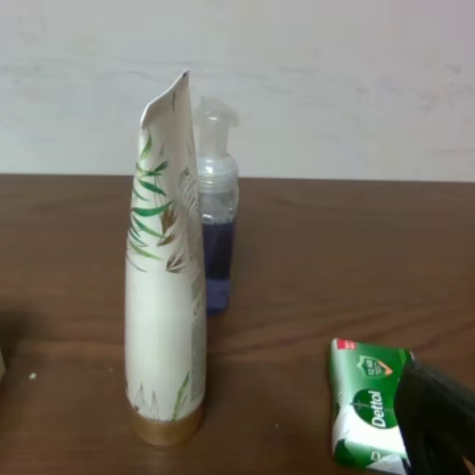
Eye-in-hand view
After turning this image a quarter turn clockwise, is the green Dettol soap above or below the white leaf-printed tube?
below

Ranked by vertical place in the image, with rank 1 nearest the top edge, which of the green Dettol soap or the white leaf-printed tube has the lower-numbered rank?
the white leaf-printed tube

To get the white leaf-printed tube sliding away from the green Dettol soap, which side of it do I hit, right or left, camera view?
right

